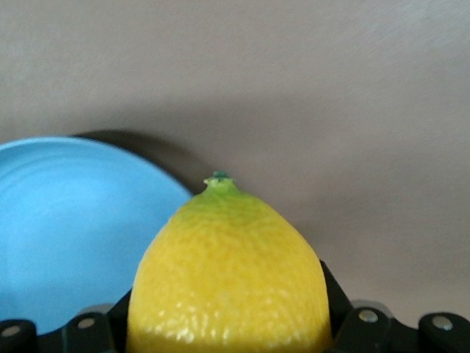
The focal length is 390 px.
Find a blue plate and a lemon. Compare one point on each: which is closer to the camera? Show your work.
Blue plate: at (52, 220), depth ≈ 24.1 cm
Lemon: at (229, 293), depth ≈ 9.6 cm
Depths: 9.6 < 24.1
Closer: lemon
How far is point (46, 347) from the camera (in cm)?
10.6
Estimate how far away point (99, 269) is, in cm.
24.3
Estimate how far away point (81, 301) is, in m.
0.248
